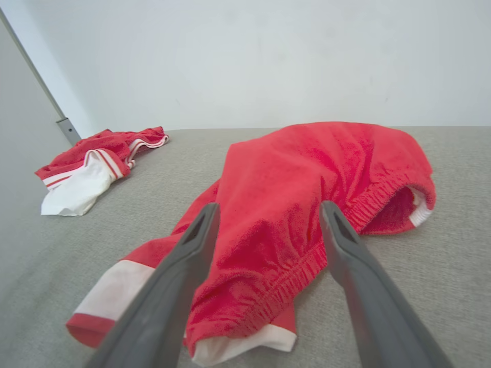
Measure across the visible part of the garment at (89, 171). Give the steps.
Physical size ≈ 23.5 cm
Opposite edges: (41, 205), (151, 128)
Apparent size = √((151 − 41)² + (205 − 128)²) = 134 px
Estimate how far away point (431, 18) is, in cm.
41.6
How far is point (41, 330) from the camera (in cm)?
21.0
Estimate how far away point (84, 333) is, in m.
0.150
